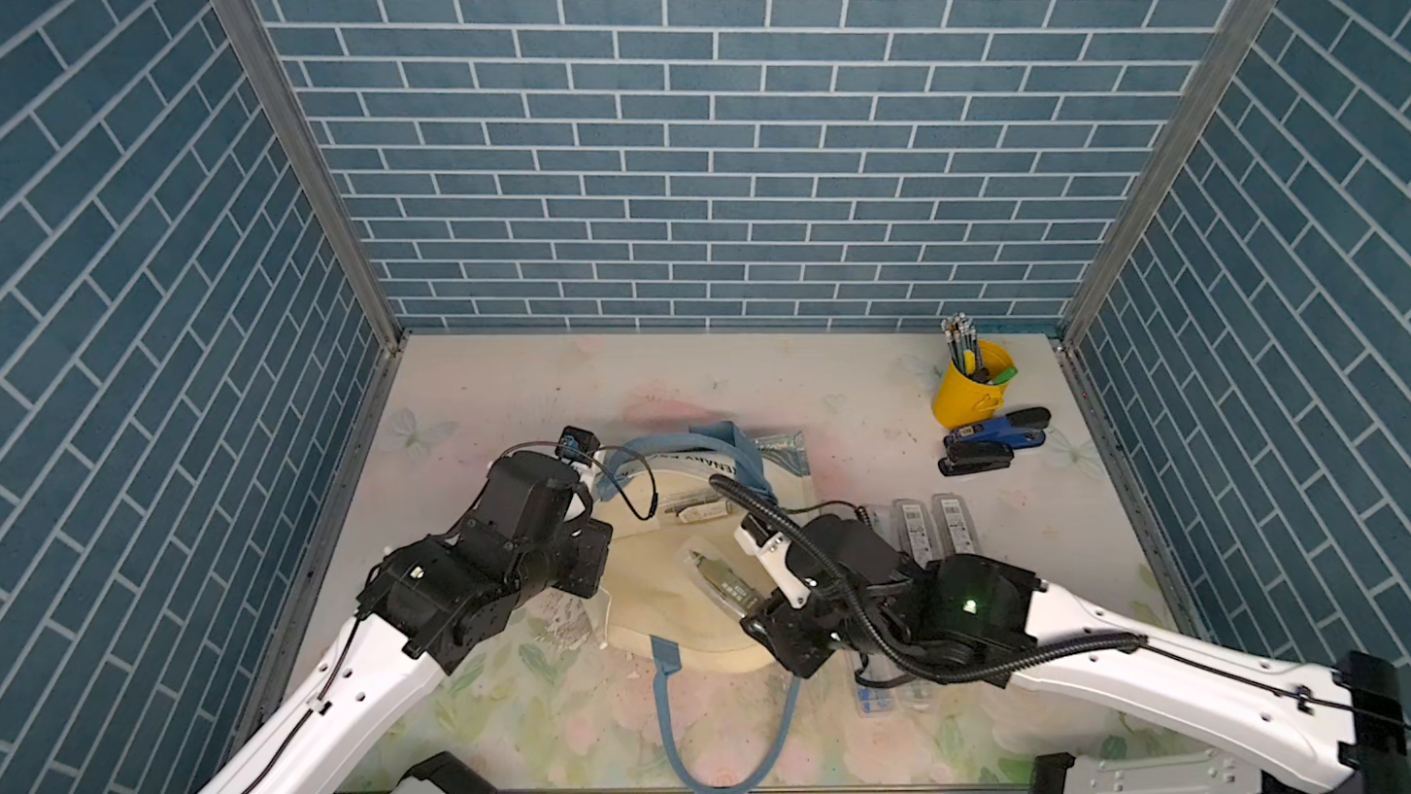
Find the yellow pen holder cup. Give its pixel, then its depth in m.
(960, 401), 1.046 m
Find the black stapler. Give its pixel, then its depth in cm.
(962, 457), 104.8 cm
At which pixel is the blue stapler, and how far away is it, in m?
(1025, 427), 1.072 m
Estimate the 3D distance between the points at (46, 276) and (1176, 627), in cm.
127.5
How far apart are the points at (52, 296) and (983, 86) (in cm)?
103.7
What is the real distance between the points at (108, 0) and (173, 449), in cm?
44.3
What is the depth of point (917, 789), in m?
0.800
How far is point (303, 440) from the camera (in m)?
1.022
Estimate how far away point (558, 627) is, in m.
0.906
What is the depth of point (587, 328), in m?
1.300
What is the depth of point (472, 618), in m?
0.488
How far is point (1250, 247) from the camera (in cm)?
88.0
